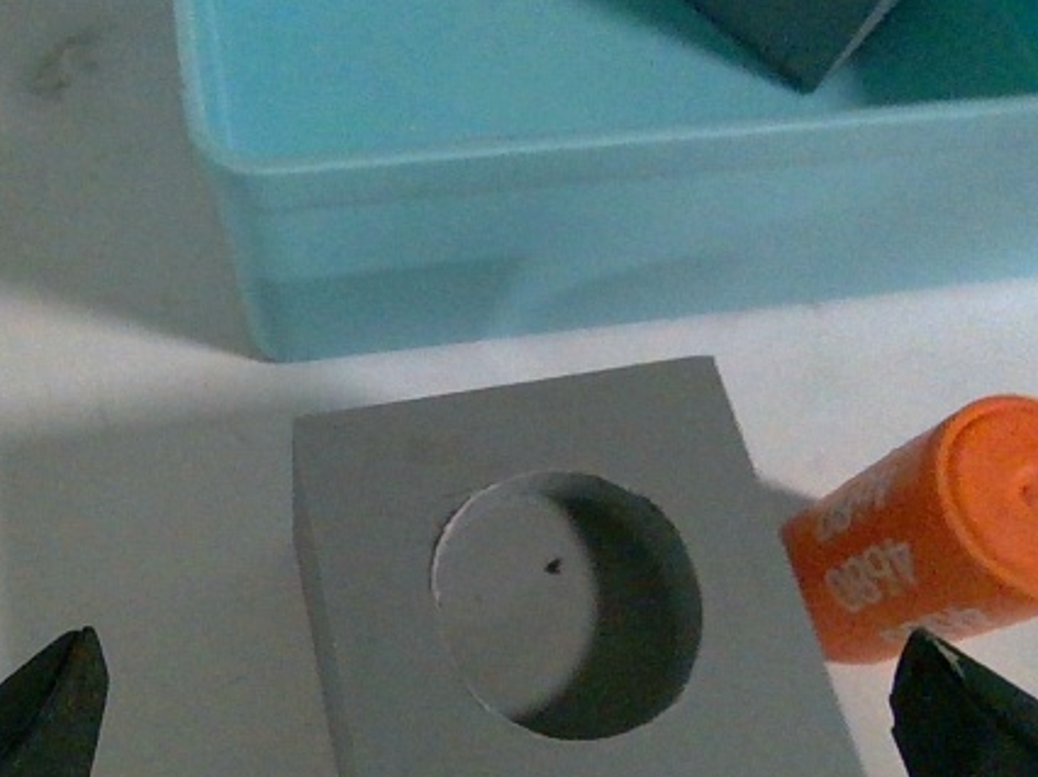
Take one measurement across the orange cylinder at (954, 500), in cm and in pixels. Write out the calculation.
Actual span ≈ 4.4 cm
Edges: (930, 429), (997, 628)
Apparent span = sqrt((997 - 930)^2 + (628 - 429)^2) = 210 px
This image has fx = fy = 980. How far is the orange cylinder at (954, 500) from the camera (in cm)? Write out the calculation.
Distance from the camera = focal length * actual span / apparent span = 980 * 4.4 / 210 = 20.5 cm
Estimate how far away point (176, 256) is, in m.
0.291
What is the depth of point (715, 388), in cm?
19.8
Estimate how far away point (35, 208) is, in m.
0.293
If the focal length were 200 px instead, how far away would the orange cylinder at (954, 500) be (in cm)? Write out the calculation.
Distance from the camera = focal length * actual span / apparent span = 200 * 4.4 / 210 = 4.2 cm
